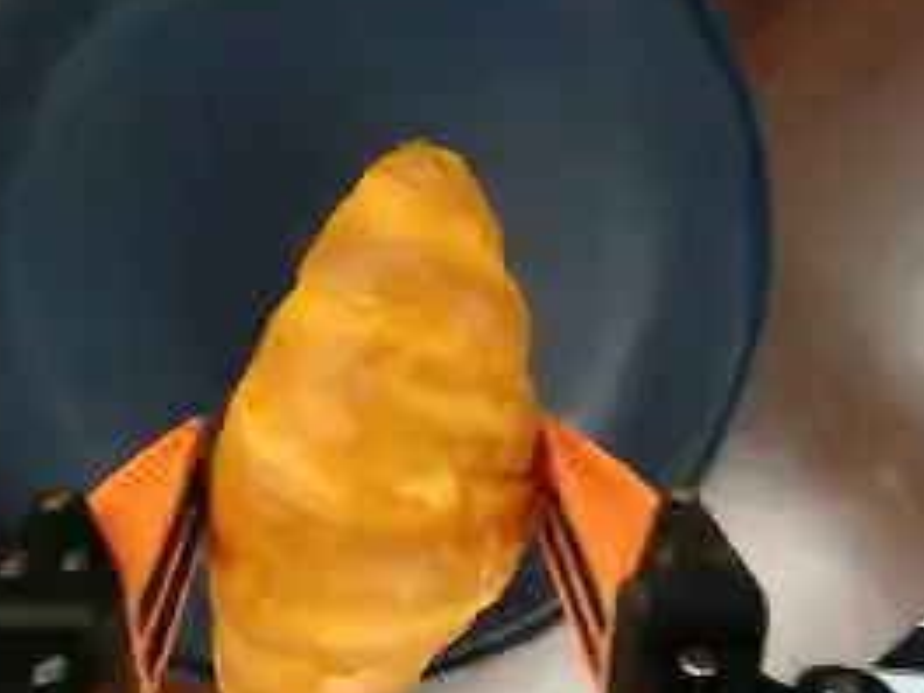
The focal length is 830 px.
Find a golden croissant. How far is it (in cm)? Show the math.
Position in the image: (372, 463)
Edges: (215, 460), (530, 460)
Apparent span = 530 - 215 = 315 px
Real span ≈ 6.4 cm
Distance = focal length × real span / apparent span = 830 × 6.4 / 315 = 16.9 cm
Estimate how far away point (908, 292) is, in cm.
26.6
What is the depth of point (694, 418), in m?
0.253
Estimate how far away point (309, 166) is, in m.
0.241
